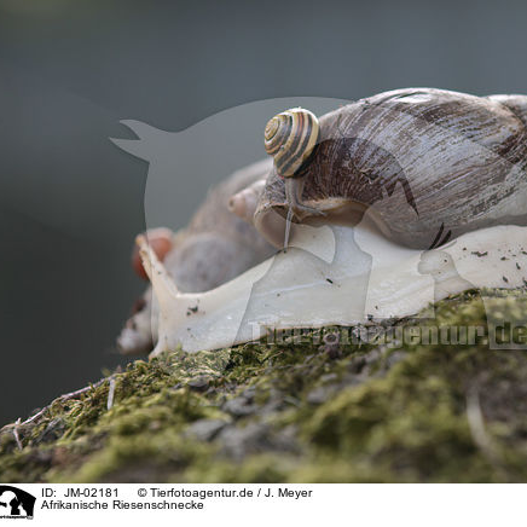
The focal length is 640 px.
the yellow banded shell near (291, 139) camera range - 16.4 cm.
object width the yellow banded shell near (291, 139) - 1.8 cm.
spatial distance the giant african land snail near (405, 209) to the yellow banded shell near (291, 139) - 3.4 cm.
